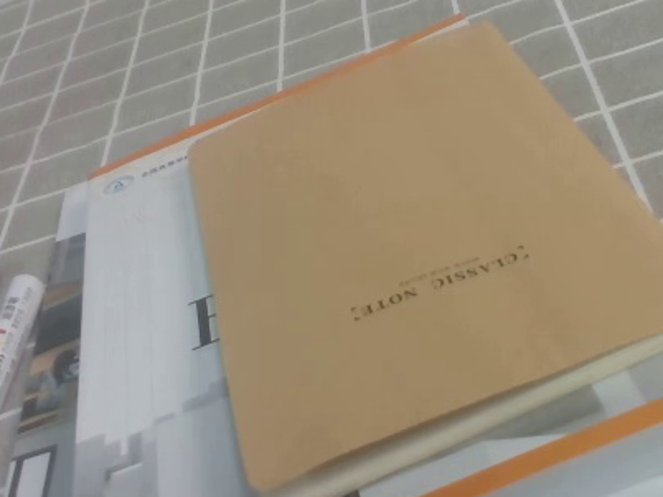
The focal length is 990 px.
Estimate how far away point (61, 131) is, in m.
0.578
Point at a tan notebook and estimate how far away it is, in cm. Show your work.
Position in the image: (436, 265)
Opposite edges: (221, 340), (607, 164)
Size in the image = sqrt((607 - 221)^2 + (340 - 164)^2) = 424 px
Physical size ≈ 14.4 cm
Distance from the camera = focal length * physical size / size in the image = 990 * 14.4 / 424 = 33.6 cm
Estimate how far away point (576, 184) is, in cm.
33.6
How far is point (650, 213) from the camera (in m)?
0.316
